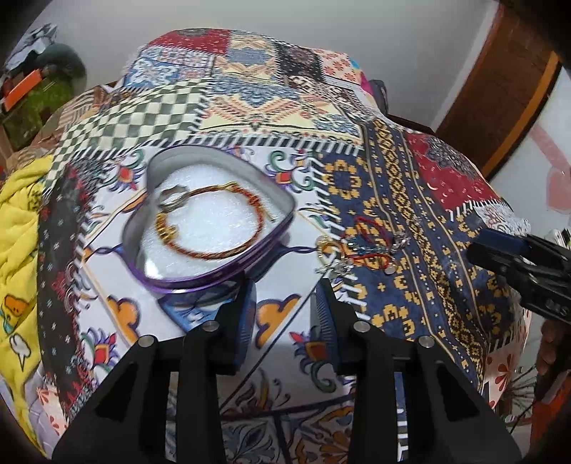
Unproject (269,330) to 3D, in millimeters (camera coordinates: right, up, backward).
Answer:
(-9, -55, -112)

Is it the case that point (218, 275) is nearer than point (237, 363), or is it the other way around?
point (237, 363)

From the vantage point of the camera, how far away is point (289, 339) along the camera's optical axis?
11.2 centimetres

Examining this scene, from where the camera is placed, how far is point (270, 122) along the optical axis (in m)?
0.191

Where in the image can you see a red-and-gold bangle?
[261, 221]

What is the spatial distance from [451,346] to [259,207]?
0.588ft

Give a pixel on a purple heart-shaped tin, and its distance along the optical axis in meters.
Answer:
(214, 282), 0.099 meters

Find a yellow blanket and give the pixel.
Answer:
(21, 221)

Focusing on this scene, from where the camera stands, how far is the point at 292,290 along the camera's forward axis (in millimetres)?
132

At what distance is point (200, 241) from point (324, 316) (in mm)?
69

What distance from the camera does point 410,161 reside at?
237mm

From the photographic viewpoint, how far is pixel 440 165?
0.239m

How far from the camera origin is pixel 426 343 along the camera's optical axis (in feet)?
0.198

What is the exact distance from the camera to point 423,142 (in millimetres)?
257

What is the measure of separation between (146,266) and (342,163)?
18.4 cm

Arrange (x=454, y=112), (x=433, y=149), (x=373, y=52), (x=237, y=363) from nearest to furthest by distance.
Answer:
(x=237, y=363) → (x=433, y=149) → (x=373, y=52) → (x=454, y=112)

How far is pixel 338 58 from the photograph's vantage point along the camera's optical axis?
1.814 ft

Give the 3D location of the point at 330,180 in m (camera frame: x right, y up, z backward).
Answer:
(0.040, 0.045, -0.195)

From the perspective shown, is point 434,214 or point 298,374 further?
point 434,214

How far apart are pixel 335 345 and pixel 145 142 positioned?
0.211m
